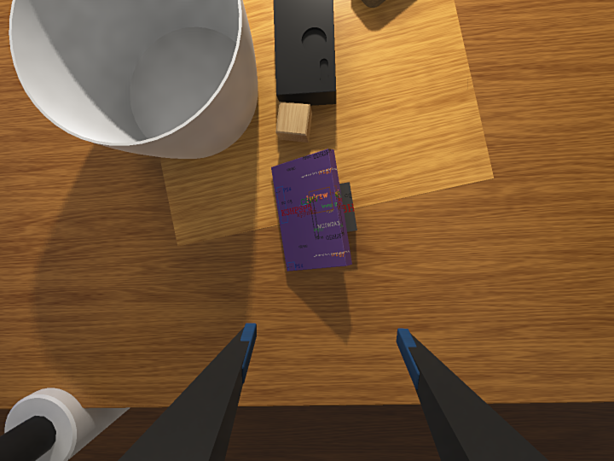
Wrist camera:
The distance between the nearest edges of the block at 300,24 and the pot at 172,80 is 0.02 m.
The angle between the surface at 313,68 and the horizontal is 0 degrees.
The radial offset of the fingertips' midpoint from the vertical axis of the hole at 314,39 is 0.25 m.
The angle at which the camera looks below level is 85 degrees.
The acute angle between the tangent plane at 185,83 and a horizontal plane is 0 degrees.
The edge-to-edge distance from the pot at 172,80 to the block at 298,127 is 0.03 m.
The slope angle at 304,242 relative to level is 32 degrees.
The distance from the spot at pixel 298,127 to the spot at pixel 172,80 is 0.17 m.
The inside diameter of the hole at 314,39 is 0.03 m.
